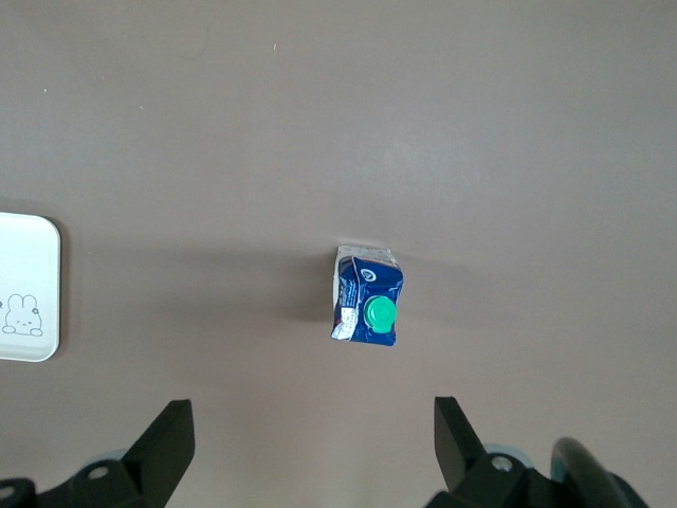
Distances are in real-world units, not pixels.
| Euclidean distance the spot at (413, 487) to the spot at (104, 257) | 0.59 metres. |
| Euclidean distance the spot at (512, 468) to the spot at (123, 105) | 0.64 metres. |
| Euclidean distance the spot at (499, 463) to the spot at (454, 260) | 0.51 metres. |
| the spot at (454, 260) depth value | 0.59 metres. |
| range to the spot at (123, 105) | 0.57 metres. |
